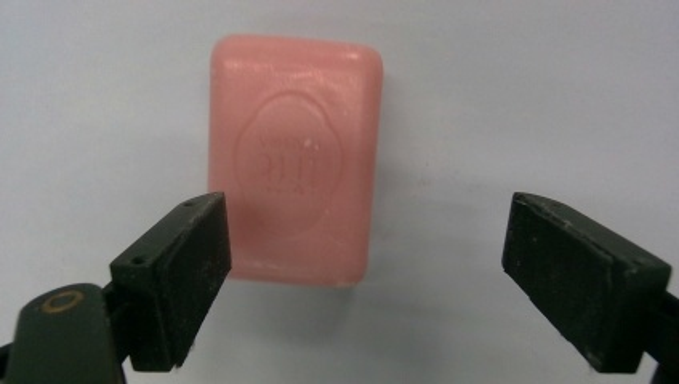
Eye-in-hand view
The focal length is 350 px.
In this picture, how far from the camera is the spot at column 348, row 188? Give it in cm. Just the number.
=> 10.4
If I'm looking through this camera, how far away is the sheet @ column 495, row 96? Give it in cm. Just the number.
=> 12.5
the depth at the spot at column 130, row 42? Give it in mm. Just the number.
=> 125
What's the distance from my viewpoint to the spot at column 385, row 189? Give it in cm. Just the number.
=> 13.0
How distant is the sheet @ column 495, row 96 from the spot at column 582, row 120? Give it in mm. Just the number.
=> 33
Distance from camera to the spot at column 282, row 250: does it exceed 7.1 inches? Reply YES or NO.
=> NO
